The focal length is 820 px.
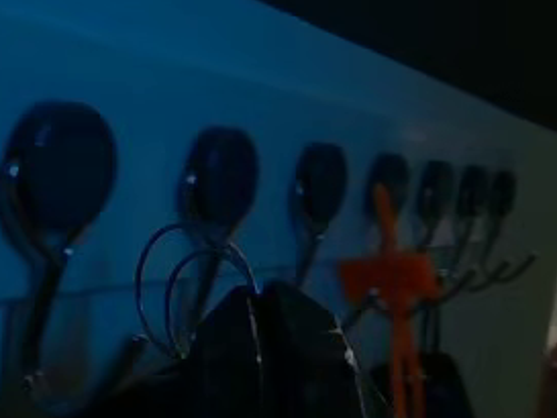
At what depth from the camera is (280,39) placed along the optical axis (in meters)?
0.17

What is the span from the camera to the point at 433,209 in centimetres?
26.2

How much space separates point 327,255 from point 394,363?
0.131 ft

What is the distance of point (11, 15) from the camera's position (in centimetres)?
10.4

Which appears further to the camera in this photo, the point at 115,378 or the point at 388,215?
the point at 388,215

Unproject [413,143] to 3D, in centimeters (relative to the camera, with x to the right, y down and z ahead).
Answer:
(3.9, -1.9, 24.2)

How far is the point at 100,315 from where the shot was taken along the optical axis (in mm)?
129

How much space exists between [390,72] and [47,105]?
132 millimetres

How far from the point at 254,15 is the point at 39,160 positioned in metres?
0.07

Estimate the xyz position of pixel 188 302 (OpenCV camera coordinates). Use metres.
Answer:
(-0.017, 0.017, 0.149)

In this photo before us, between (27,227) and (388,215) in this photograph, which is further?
(388,215)

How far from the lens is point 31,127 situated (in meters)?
0.11

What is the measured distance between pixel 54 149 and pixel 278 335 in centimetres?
4.0

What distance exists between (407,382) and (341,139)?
73mm

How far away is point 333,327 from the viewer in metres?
0.10

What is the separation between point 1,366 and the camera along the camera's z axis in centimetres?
11.3

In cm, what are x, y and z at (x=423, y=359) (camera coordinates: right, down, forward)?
(4.1, 4.3, 23.7)

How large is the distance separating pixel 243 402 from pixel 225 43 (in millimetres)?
87

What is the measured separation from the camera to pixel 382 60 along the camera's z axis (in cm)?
21.9

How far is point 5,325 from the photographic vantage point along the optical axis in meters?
0.11
